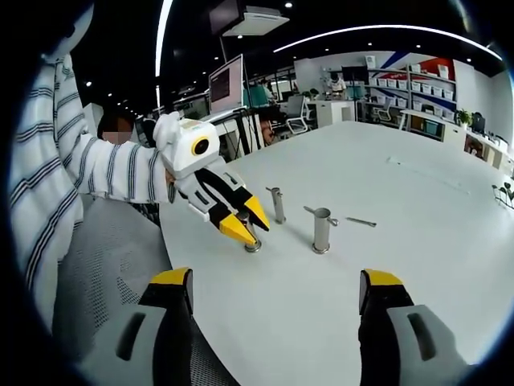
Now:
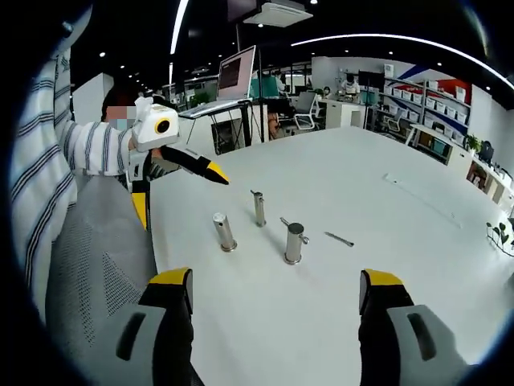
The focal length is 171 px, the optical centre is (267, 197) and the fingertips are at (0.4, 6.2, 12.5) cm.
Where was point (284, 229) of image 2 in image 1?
[310, 217]
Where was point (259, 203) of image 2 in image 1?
[277, 199]
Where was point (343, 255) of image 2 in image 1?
[367, 237]
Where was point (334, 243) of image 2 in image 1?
[358, 227]
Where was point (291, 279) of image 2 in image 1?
[322, 268]
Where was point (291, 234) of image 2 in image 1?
[318, 220]
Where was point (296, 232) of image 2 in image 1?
[324, 215]
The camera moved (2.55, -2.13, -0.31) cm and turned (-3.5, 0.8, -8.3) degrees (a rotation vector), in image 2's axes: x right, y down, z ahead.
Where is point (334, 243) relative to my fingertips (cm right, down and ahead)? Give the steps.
In image 1: (358, 227)
Lens distortion: too large to triangulate
Depth by eye ≈ 24.9 cm
Right of the camera ≈ 10.7 cm
Down from the camera ≈ 7.4 cm
Offset = (right, down, depth) − fingertips = (10.7, 7.4, 24.9) − (0.4, 6.2, 12.5) = (10.3, 1.2, 12.4) cm
Between the fingers? no
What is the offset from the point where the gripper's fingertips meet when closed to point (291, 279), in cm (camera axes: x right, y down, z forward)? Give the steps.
In image 1: (322, 268)
Lens distortion: too large to triangulate
Depth by eye ≈ 20.7 cm
Right of the camera ≈ 3.3 cm
Down from the camera ≈ 11.0 cm
Offset = (right, down, depth) − fingertips = (3.3, 11.0, 20.7) − (0.4, 6.2, 12.5) = (2.9, 4.8, 8.2) cm
Between the fingers? no
